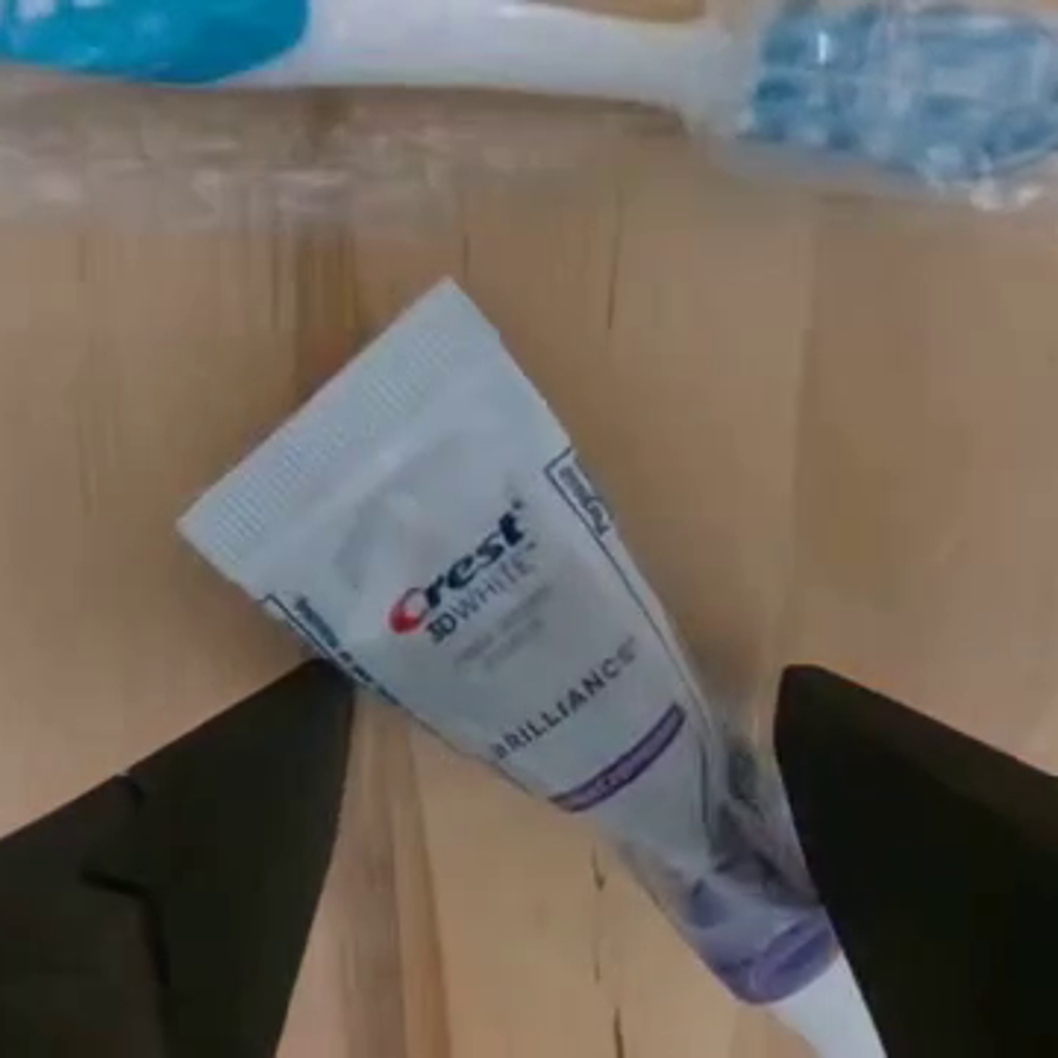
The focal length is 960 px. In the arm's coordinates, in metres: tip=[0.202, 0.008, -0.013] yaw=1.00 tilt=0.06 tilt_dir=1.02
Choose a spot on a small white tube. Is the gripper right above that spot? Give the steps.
Small white tube: pixel (506, 692)
Going straight down, the gripper lands at: (584, 696)
Gap right in the image ≈ -0.010 m
Gap up in the image ≈ 0.009 m
Image right, in the arm's axes = (cos(yaw), sin(yaw)) = (cos(1.00), sin(1.00)) = (0.540, 0.841)
Image up, in the arm's axes = (-sin(yaw), cos(yaw)) = (-0.841, 0.540)
Move = gap right × image right + gap up × image up = -0.010 × (0.540, 0.841) + 0.009 × (-0.841, 0.540) = (-0.013, -0.004) m
Goal = tip + move = (0.202, 0.008) + (-0.013, -0.004) = (0.189, 0.004) m
Distance to move = √((-0.013)² + (-0.004)²) = 0.014 m
Lined up (within 0.02 m)? 0.014 < 0.02, so yes
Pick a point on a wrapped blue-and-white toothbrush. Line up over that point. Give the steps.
Wrapped blue-and-white toothbrush: pixel (439, 45)
Going straight down, the gripper lands at: (584, 696)
Gap right in the image ≈ -0.016 m
Gap up in the image ≈ 0.067 m
Image right, in the arm's axes = (cos(yaw), sin(yaw)) = (cos(1.00), sin(1.00)) = (0.540, 0.841)
Image up, in the arm's axes = (-sin(yaw), cos(yaw)) = (-0.841, 0.540)
Move = gap right × image right + gap up × image up = -0.016 × (0.540, 0.841) + 0.067 × (-0.841, 0.540) = (-0.065, 0.023) m
Goal = tip + move = (0.202, 0.008) + (-0.065, 0.023) = (0.137, 0.031) m
Distance to move = √((-0.065)² + 0.023²) = 0.069 m
Lined up before moving (within 0.02 m)? 0.069 ≥ 0.02, so no
